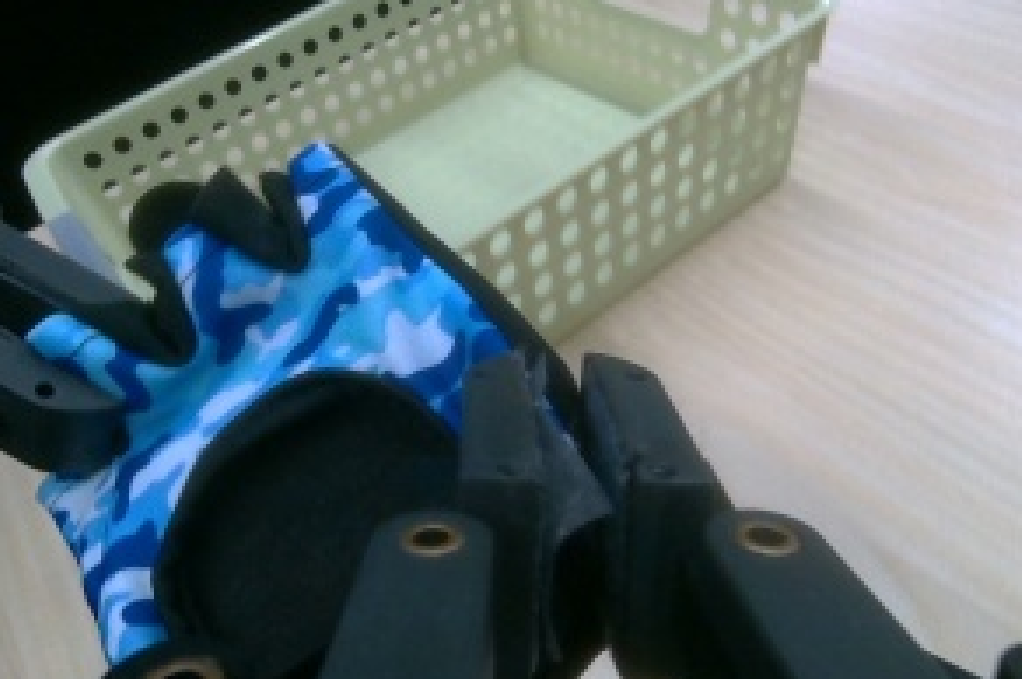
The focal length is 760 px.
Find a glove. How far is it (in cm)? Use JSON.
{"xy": [337, 320], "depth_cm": 10.9}
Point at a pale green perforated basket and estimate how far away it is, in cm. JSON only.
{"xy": [572, 127], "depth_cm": 41.2}
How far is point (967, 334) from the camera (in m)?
0.280
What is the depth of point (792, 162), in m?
0.360
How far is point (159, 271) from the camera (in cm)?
12.2
